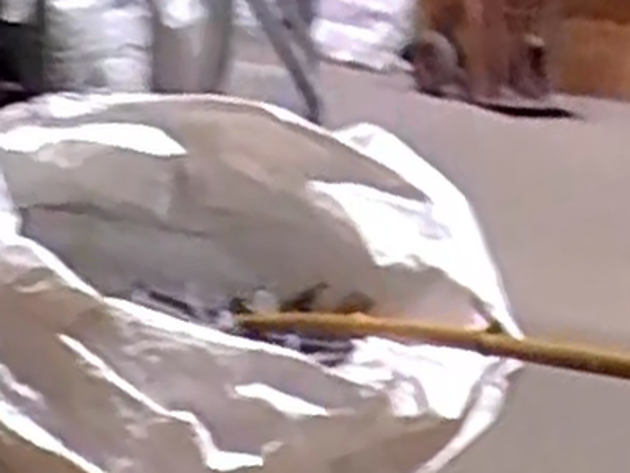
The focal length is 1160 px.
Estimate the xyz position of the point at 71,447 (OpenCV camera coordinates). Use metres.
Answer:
(-0.177, 0.153, 0.842)

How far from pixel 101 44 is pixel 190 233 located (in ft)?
4.981

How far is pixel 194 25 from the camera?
279.3cm

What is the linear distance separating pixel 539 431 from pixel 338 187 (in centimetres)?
41.2

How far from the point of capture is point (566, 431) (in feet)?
4.354

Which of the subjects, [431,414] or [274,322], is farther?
[274,322]

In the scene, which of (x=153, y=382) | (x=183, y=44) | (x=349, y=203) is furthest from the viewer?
(x=183, y=44)

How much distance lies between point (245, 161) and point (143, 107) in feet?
0.439

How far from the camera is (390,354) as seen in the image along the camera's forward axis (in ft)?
2.988

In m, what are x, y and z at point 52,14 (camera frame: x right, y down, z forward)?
(-0.548, -0.463, 2.447)

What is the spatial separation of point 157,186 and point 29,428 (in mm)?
348

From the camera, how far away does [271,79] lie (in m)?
2.225

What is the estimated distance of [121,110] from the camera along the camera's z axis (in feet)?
3.688

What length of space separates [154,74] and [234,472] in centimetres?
214.2

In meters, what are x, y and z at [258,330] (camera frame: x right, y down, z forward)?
(-0.055, 0.092, 1.128)

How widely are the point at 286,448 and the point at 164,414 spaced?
94mm

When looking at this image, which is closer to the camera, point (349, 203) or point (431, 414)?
point (431, 414)

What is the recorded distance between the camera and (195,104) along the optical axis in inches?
44.56

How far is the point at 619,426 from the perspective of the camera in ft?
4.403

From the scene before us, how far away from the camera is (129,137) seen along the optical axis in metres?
1.087

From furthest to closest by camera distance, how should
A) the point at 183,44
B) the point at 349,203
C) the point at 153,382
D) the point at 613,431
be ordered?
the point at 183,44, the point at 613,431, the point at 349,203, the point at 153,382

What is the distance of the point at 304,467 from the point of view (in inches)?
34.11

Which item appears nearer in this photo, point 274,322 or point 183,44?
point 274,322
